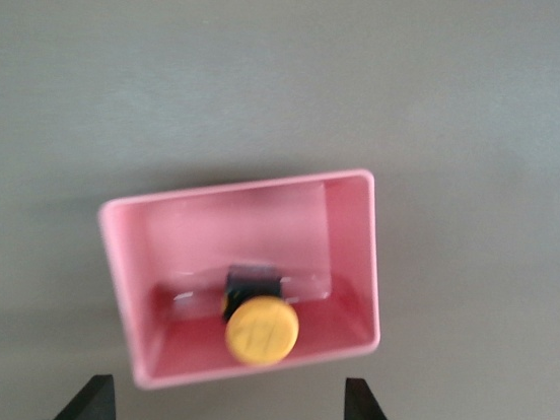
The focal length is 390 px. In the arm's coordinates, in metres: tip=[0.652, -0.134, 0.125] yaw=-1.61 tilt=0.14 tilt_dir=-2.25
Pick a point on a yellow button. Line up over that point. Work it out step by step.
Yellow button: at (262, 330)
Where the gripper would land: (227, 334)
Offset right in the image ≈ 0.019 m
Offset up in the image ≈ 0.004 m
Image right, in the arm's axes = (cos(yaw), sin(yaw)) = (cos(-1.61), sin(-1.61)) = (-0.039, -0.999)
Image up, in the arm's axes = (-sin(yaw), cos(yaw)) = (0.999, -0.039)
Move = offset right × image right + offset up × image up = 0.019 × (-0.039, -0.999) + 0.004 × (0.999, -0.039) = (0.003, -0.019) m
Target = tip + move = (0.652, -0.134) + (0.003, -0.019) = (0.655, -0.153) m
Length of the move = √(0.003² + (-0.019)²) = 0.019 m
Lined up before the move (within 0.02 m)? 0.019 < 0.02, so yes
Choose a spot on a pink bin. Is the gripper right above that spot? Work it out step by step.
Pink bin: at (173, 242)
Where the gripper would land: (227, 334)
Offset right in the image ≈ -0.033 m
Offset up in the image ≈ 0.039 m
Image right, in the arm's axes = (cos(yaw), sin(yaw)) = (cos(-1.61), sin(-1.61)) = (-0.039, -0.999)
Image up, in the arm's axes = (-sin(yaw), cos(yaw)) = (0.999, -0.039)
Move = offset right × image right + offset up × image up = -0.033 × (-0.039, -0.999) + 0.039 × (0.999, -0.039) = (0.040, 0.031) m
Target = tip + move = (0.652, -0.134) + (0.040, 0.031) = (0.692, -0.103) m
Length of the move = √(0.040² + 0.031²) = 0.051 m
Lined up (within 0.02 m)? 0.051 ≥ 0.02, so no
